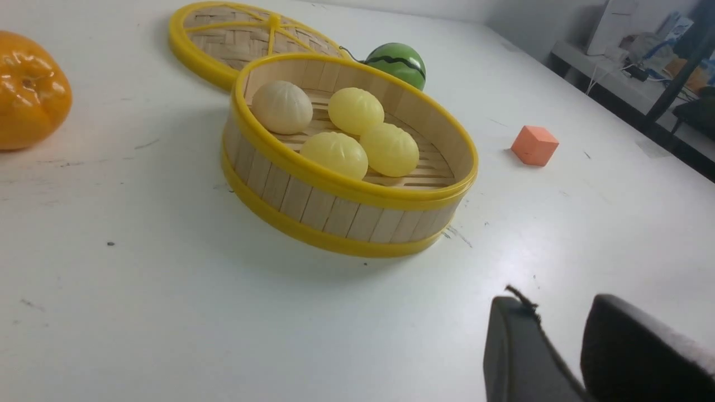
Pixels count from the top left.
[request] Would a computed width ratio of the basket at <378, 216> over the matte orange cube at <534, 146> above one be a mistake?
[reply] No.
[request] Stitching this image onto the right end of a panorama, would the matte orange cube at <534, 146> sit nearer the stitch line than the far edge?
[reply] No.
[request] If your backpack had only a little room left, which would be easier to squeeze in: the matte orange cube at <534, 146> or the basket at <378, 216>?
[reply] The matte orange cube.
